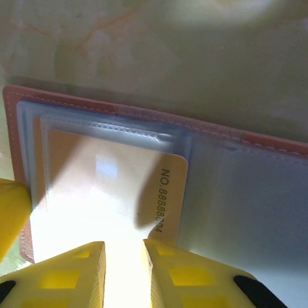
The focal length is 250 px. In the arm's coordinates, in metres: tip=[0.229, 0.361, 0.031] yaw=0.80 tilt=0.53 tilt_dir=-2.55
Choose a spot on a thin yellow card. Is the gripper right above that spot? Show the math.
Thin yellow card: at (106, 186)
Where the gripper would land: (139, 233)
Offset right in the image ≈ -0.013 m
Offset up in the image ≈ 0.019 m
Image right, in the arm's axes = (cos(yaw), sin(yaw)) = (cos(0.80), sin(0.80)) = (0.697, 0.717)
Image up, in the arm's axes = (-sin(yaw), cos(yaw)) = (-0.717, 0.697)
Move = offset right × image right + offset up × image up = -0.013 × (0.697, 0.717) + 0.019 × (-0.717, 0.697) = (-0.023, 0.004) m
Target = tip + move = (0.229, 0.361) + (-0.023, 0.004) = (0.206, 0.365) m
Length of the move = √((-0.023)² + 0.004²) = 0.023 m
Lined up (within 0.02 m)? 0.023 ≥ 0.02, so no
